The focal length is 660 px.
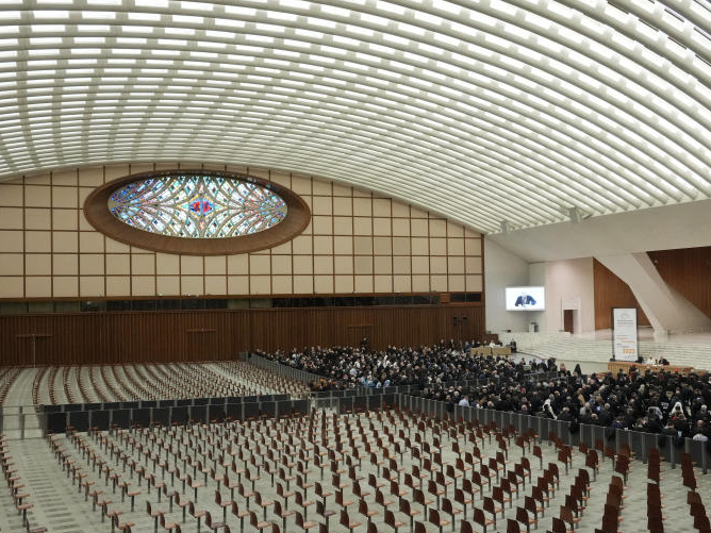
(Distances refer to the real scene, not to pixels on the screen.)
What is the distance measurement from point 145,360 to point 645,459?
30.5 metres

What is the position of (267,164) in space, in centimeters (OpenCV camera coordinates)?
(-507, -591, 3867)

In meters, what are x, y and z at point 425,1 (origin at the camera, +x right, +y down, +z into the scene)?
(1.91, -7.20, 18.16)

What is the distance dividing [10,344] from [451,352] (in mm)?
23707

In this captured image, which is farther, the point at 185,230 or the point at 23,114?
the point at 185,230

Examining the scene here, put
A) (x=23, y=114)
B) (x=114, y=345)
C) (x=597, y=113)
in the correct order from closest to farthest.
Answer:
(x=597, y=113), (x=23, y=114), (x=114, y=345)

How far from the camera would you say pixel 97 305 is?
37303 millimetres

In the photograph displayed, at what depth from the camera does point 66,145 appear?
3291 cm

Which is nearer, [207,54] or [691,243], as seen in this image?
[207,54]

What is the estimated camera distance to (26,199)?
120ft

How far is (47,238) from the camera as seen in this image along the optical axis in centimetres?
3659

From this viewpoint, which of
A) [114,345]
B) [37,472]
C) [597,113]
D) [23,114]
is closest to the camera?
[37,472]

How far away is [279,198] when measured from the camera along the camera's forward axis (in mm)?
41410

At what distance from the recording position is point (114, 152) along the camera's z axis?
35.7 metres

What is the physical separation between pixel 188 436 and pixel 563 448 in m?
9.76

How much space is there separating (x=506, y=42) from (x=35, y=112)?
18.7m

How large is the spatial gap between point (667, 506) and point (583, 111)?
624 inches

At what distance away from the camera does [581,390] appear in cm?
1800

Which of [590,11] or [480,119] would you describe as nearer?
[590,11]

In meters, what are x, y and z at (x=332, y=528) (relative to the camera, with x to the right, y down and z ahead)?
(-0.36, 4.13, 10.26)

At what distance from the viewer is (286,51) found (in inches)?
894

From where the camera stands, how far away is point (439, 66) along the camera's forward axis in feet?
72.5

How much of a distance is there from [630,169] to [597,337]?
14.7 meters
